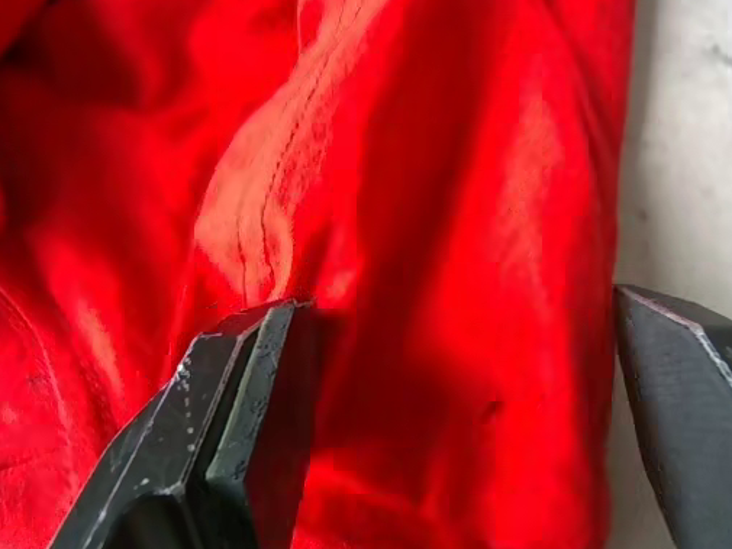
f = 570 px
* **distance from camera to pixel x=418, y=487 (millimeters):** 93
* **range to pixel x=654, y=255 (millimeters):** 111
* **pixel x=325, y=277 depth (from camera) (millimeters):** 97
